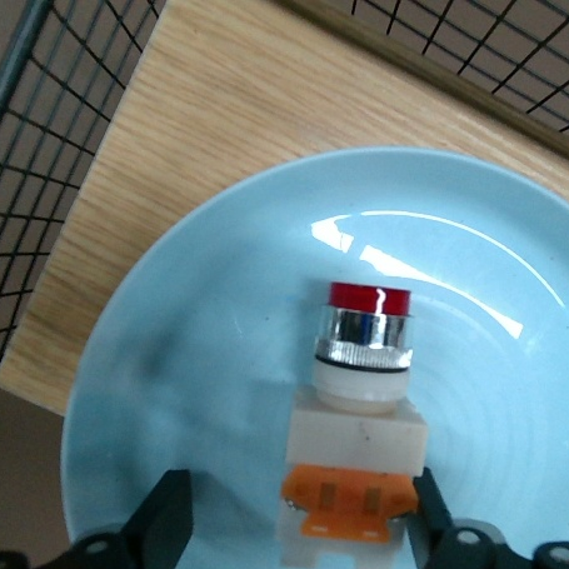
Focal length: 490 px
How big is the sideways gap from the hand to the red button at pixel [369, 299], and which way? Answer: right by 0.8 in
Would lining up on the plate at pixel [547, 388] mean heading right? Answer: yes
